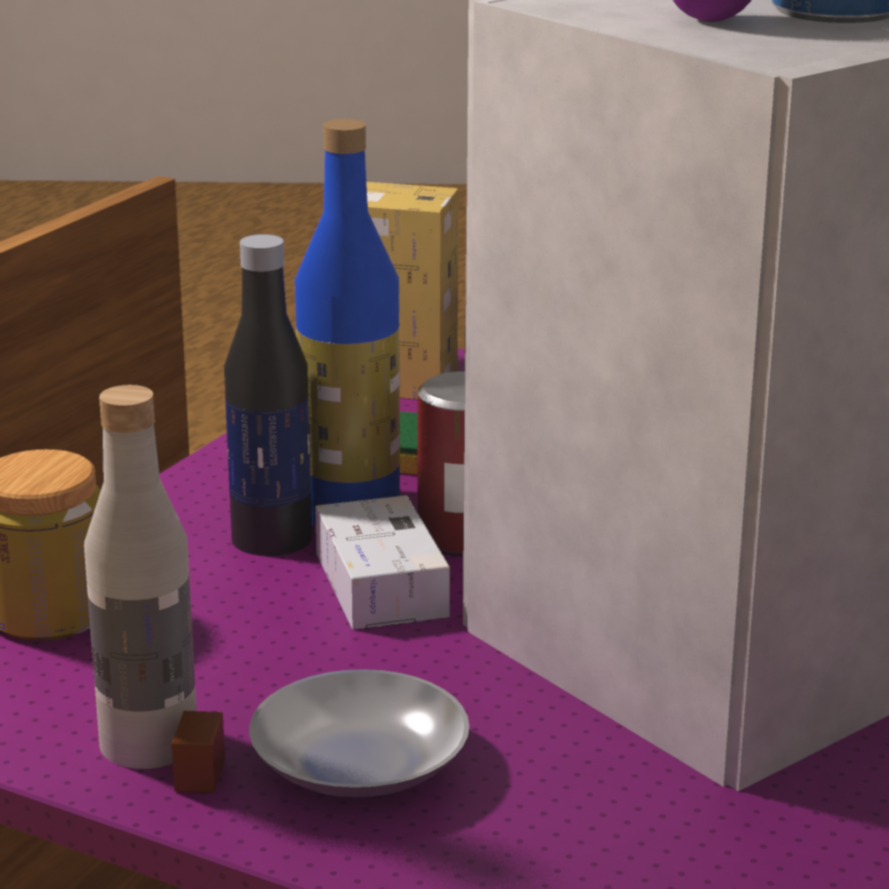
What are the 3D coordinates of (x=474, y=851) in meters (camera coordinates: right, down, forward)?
(0.017, 0.230, 1.128)

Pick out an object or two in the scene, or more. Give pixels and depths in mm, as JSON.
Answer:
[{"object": "bottle", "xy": [138, 592], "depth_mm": 1155}, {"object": "block", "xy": [198, 751], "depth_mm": 1167}]

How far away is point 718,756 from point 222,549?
0.445 meters

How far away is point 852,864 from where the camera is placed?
1118 millimetres

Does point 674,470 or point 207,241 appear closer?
point 674,470

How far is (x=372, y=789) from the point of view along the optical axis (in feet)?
3.750

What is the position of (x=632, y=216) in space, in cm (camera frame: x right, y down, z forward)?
(10.6, -12.8, 112.5)

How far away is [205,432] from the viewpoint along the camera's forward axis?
338.6cm

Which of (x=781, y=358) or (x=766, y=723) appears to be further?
(x=766, y=723)

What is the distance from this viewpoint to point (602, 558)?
1.224 m

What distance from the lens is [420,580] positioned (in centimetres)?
135.8

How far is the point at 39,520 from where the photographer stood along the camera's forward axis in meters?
1.305

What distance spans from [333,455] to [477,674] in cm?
24.3

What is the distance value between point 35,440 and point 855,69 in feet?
3.302

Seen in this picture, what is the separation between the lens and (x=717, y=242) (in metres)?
1.077

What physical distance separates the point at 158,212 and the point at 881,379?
96.9 centimetres

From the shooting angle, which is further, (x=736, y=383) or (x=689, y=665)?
(x=689, y=665)

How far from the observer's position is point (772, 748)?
3.912 ft
